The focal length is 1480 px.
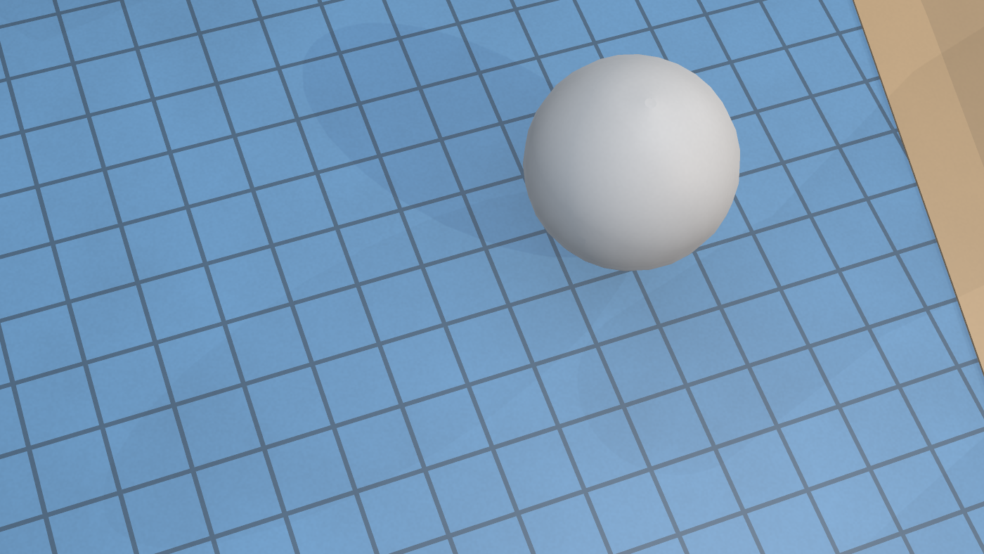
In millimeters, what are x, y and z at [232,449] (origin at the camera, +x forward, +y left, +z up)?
(296, 52, -35)

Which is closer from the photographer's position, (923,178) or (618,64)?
(618,64)

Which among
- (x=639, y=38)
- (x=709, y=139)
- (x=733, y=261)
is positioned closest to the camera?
(x=709, y=139)

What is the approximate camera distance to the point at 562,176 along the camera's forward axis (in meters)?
0.292

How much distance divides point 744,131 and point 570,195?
6.8cm

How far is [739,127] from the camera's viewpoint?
1.122 feet

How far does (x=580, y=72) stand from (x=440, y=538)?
0.098 m

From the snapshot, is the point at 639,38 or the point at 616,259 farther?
the point at 639,38

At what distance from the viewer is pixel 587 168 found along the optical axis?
28.9cm

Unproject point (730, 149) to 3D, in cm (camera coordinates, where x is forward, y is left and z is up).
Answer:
(29.6, -4.8, 2.6)

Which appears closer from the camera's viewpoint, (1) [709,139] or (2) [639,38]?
(1) [709,139]

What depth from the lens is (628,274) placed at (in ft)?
1.056

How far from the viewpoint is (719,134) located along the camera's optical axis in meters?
0.293

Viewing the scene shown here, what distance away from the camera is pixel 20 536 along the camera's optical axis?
0.285m

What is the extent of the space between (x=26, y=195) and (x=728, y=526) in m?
0.164

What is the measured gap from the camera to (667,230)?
11.49 inches

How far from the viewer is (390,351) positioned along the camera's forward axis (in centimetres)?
30.9

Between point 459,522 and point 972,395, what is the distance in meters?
0.114

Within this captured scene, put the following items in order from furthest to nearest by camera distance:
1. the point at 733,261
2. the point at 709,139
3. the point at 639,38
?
1. the point at 639,38
2. the point at 733,261
3. the point at 709,139

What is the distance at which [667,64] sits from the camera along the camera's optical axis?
299 mm

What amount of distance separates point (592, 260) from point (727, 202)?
30 millimetres

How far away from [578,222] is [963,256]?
0.096 metres

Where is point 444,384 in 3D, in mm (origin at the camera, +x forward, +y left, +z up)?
(306, 10, -22)
